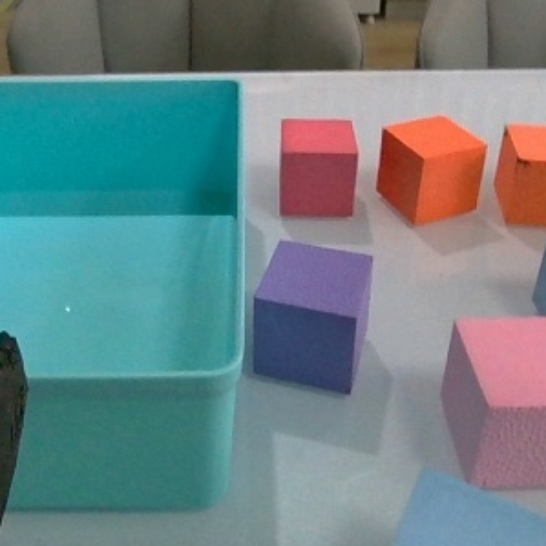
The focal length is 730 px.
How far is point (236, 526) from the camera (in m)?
0.35
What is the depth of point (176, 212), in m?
0.59
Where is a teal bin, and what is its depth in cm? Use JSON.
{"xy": [63, 214], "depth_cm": 58.8}
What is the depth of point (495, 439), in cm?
34.7
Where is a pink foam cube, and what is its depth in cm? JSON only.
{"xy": [525, 399], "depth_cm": 33.8}
